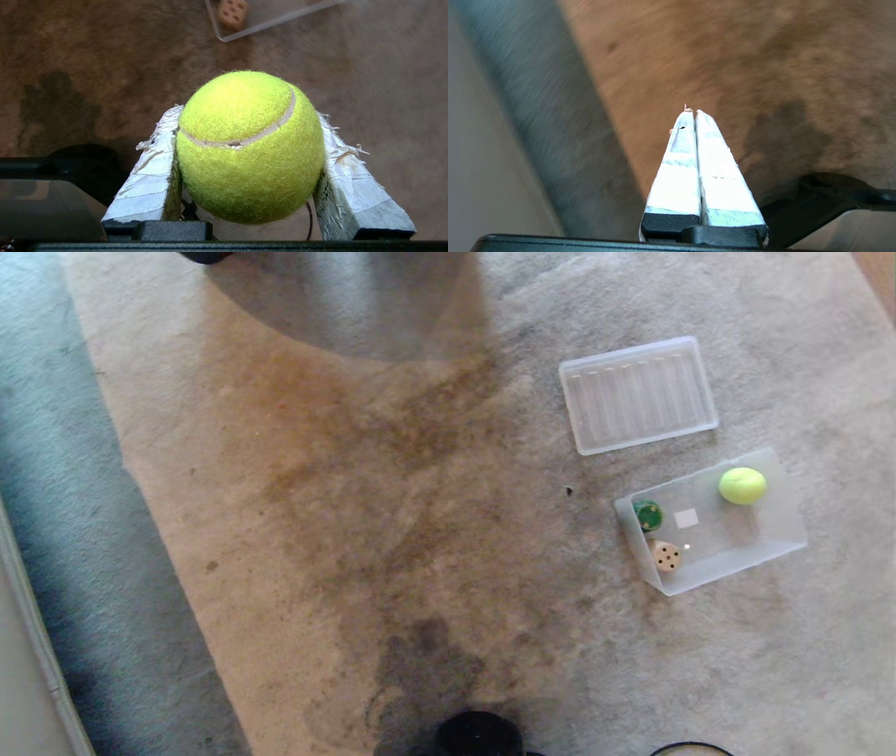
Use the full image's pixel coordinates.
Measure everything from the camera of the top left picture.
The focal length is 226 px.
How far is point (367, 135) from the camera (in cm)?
51.1
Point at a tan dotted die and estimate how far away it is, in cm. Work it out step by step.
Location: (232, 13)
Edges: (219, 15), (246, 15)
Span in pixels = 246 - 219 = 27 px
Actual span: about 5.3 cm
Distance = focal length * actual span / span in pixels = 226 * 5.3 / 27 = 44.4 cm
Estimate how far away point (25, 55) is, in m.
0.51
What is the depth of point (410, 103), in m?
0.49
